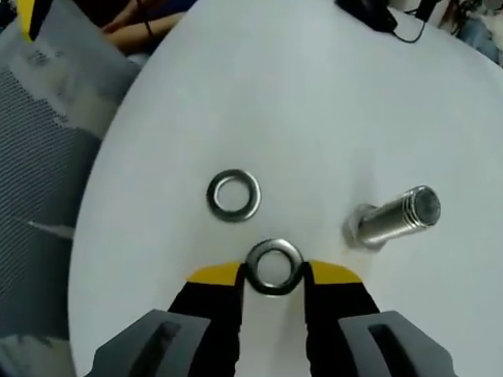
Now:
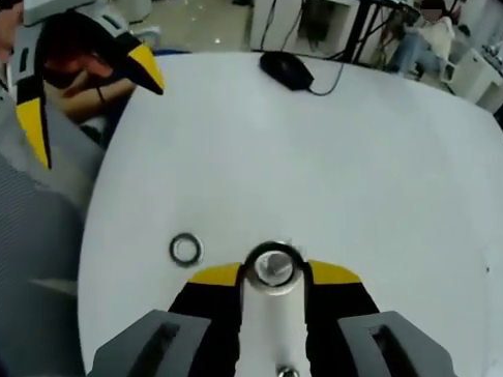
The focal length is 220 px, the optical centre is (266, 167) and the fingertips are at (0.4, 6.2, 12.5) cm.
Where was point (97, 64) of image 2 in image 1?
out of view
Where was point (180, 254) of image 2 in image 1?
[222, 200]
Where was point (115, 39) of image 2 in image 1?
out of view
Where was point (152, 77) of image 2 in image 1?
out of view
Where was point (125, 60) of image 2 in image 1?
out of view
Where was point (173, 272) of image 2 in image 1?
[207, 227]
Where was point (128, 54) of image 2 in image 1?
out of view
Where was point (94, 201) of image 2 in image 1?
[115, 127]
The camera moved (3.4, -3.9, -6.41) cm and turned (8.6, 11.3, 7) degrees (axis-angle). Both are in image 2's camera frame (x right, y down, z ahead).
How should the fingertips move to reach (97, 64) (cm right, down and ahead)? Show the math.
In image 1: out of view, so can't triangulate
Depth ≈ 15.9 cm
Right of the camera ≈ -17.5 cm
Down from the camera ≈ -10.6 cm
Offset = (right, down, depth) - fingertips = (-17.5, -10.6, 15.9) - (0.4, 6.2, 12.5) = (-17.9, -16.8, 3.4) cm
Between the fingers? no
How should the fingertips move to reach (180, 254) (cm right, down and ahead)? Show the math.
In image 1: (222, 200)
Lens distortion: too large to triangulate
Depth ≈ 19.6 cm
Right of the camera ≈ -8.7 cm
Down from the camera ≈ 8.7 cm
Offset = (right, down, depth) - fingertips = (-8.7, 8.7, 19.6) - (0.4, 6.2, 12.5) = (-9.1, 2.5, 7.1) cm
Between the fingers? no
